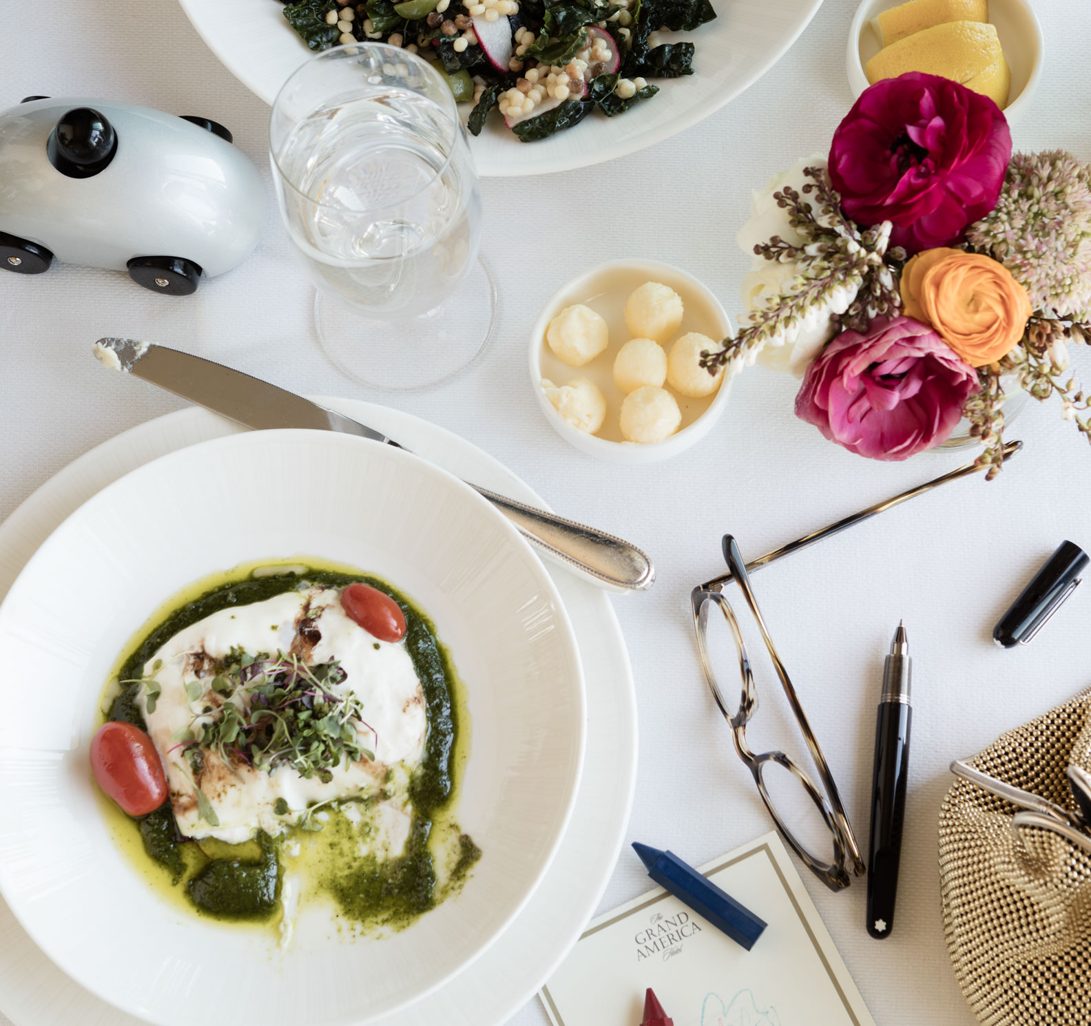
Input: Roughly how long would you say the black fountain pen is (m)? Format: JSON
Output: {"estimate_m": 0.123}
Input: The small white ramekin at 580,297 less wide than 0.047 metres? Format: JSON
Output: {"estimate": false}
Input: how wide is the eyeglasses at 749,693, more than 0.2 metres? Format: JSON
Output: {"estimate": false}
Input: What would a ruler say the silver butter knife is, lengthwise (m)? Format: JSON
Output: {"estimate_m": 0.237}
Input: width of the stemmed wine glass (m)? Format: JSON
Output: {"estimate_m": 0.071}
